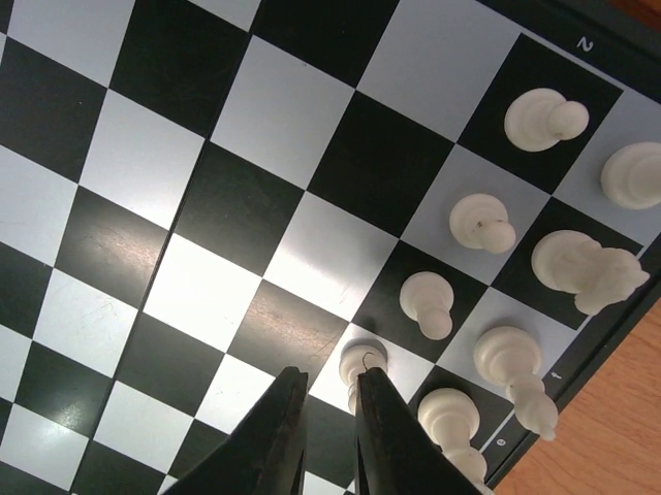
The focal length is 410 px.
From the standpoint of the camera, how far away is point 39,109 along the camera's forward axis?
12.0 centimetres

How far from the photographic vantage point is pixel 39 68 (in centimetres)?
11.7

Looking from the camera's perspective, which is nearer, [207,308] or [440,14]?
[440,14]

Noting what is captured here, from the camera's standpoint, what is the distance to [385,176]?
117mm

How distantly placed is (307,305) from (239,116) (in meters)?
0.061

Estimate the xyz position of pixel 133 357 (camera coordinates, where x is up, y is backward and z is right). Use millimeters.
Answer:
(-39, -143, -70)

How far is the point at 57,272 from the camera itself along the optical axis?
136 mm

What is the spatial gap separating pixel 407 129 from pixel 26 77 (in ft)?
0.369

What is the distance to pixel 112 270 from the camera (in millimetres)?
134

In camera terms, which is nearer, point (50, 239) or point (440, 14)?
point (440, 14)

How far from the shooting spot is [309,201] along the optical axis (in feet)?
0.397

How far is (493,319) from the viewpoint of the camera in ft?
0.416

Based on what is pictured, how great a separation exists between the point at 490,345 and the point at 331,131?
0.080 metres

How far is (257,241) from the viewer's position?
126 mm

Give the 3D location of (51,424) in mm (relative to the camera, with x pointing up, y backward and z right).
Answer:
(-69, -156, -109)

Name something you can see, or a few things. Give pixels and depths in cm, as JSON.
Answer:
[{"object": "board", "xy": [259, 124], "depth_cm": 11.6}, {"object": "knight", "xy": [584, 271], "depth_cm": 10.1}, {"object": "white pawn", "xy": [364, 358], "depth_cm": 13.0}]

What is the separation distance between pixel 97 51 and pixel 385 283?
108mm

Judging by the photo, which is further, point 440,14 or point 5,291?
point 5,291
